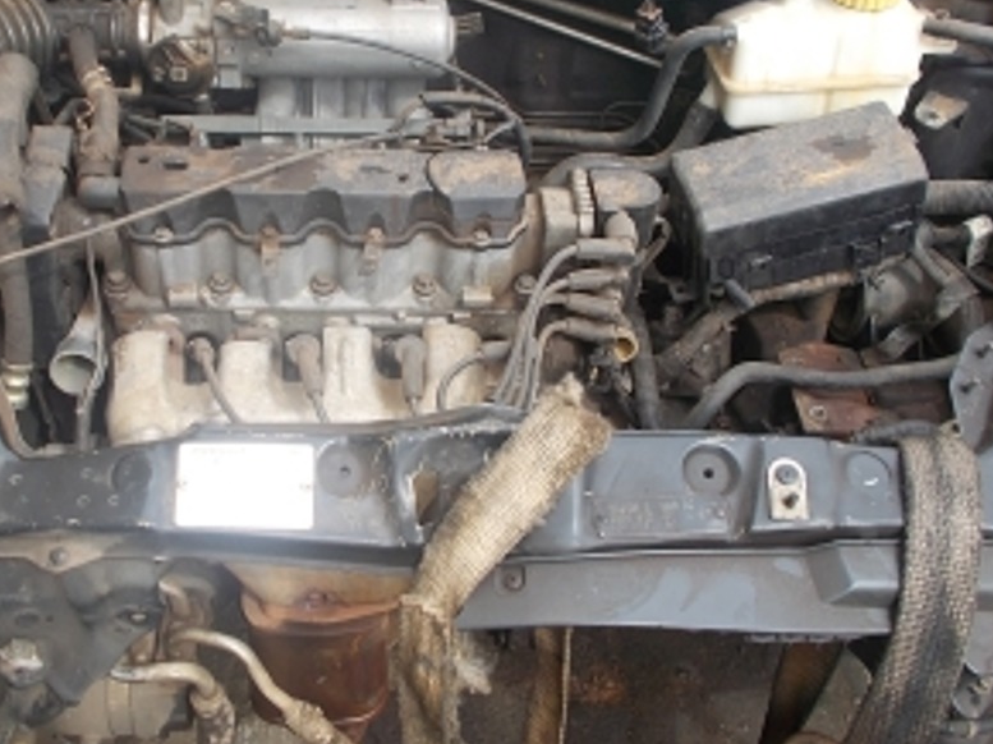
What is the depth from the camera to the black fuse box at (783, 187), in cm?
101.5
